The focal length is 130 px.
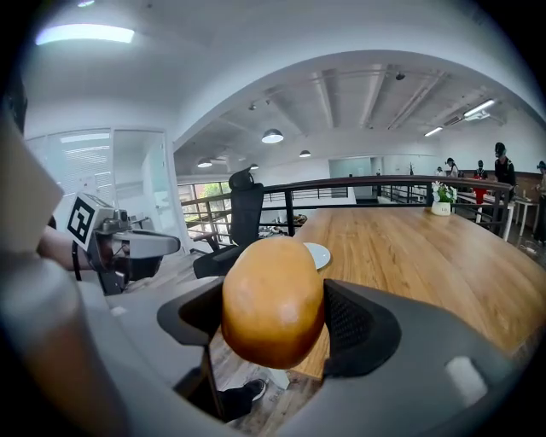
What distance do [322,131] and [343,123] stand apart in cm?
98.7

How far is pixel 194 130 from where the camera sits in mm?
1647

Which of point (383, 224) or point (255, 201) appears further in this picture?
point (255, 201)

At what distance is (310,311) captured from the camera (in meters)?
0.061

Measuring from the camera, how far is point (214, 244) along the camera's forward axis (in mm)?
1142

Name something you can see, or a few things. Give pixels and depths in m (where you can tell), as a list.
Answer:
- small potted plant (441, 201)
- plate (319, 252): 0.372 m
- bun (274, 301): 0.058 m

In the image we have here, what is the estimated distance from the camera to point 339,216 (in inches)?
28.55

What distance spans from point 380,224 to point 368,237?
0.562 ft

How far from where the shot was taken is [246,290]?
6.4cm

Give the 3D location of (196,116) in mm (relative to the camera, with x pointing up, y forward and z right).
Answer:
(1459, 1421, -1146)

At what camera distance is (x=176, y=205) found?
1.940 meters

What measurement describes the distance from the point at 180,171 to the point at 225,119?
8.925 ft

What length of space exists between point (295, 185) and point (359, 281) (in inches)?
38.37

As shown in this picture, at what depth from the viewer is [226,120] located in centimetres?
340.9

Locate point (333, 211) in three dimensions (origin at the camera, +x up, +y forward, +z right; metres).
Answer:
(0.036, 0.852, 0.404)

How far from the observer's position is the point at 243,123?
381.0cm

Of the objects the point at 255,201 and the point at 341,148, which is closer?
the point at 255,201

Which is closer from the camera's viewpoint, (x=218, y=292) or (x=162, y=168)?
(x=218, y=292)
